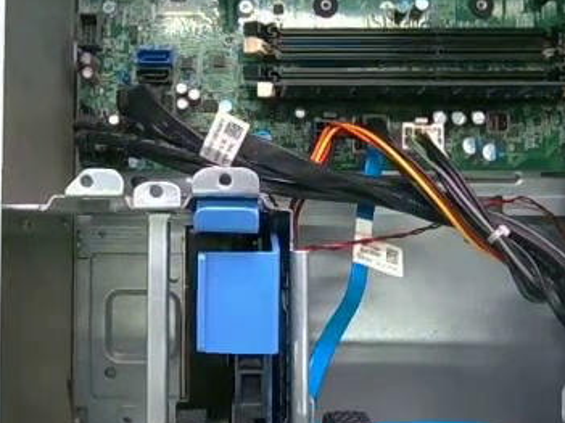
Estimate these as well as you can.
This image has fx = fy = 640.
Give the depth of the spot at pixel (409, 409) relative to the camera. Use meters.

0.326 m

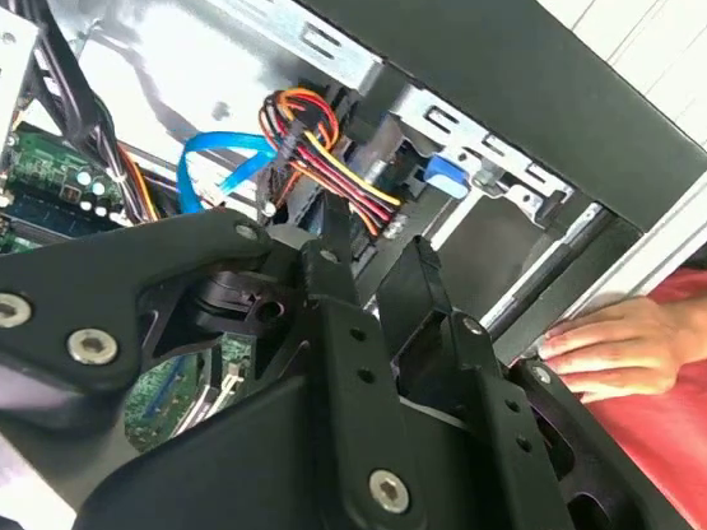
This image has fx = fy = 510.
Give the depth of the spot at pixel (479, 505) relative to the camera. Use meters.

0.076 m

